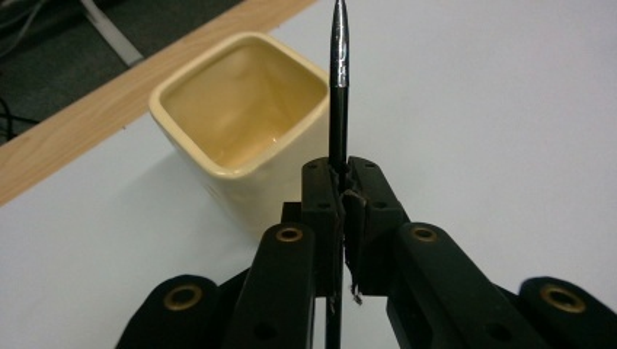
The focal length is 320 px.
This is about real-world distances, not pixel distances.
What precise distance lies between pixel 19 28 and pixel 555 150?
80.66 inches

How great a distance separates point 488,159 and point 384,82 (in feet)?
0.388

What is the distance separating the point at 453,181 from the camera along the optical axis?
0.256 m

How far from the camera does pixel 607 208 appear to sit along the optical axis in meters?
0.239

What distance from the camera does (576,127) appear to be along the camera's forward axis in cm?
27.4

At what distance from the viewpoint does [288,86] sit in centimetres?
20.3

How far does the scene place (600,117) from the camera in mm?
277

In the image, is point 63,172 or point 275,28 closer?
point 63,172

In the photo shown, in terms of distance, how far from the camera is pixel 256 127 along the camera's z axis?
0.251 m

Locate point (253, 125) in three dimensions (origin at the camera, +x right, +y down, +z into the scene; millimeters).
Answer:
(-43, -39, 248)

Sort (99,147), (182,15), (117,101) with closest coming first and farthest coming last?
1. (99,147)
2. (117,101)
3. (182,15)

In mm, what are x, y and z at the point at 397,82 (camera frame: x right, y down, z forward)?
(88, -91, 310)

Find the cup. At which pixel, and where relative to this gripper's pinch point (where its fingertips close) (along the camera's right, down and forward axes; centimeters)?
(243,124), offset (-5.9, -4.6, 12.8)

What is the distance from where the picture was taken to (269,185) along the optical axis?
0.162m

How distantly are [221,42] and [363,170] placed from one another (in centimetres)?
13.5

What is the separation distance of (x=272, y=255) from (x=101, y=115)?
36.1 centimetres

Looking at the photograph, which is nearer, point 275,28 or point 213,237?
point 213,237

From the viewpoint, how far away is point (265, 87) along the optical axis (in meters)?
0.221

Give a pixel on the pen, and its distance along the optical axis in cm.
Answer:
[338, 80], 10.2 cm
